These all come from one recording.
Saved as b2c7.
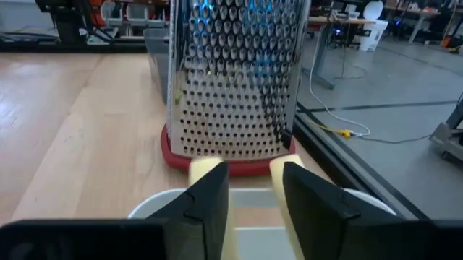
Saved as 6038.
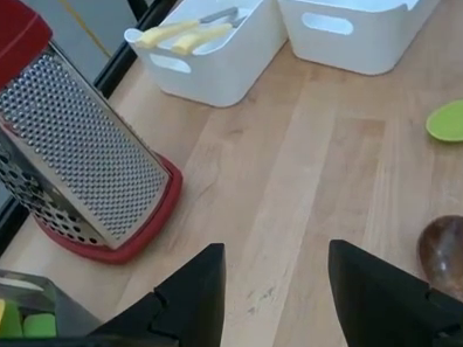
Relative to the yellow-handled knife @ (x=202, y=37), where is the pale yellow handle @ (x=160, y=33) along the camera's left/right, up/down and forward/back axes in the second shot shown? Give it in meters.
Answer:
Left by 0.045 meters, up by 0.008 meters and forward by 0.010 meters
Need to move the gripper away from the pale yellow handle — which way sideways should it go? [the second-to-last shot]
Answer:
Left
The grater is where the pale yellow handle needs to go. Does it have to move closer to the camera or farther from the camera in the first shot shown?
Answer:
Farther
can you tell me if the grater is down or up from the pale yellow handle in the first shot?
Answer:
Up
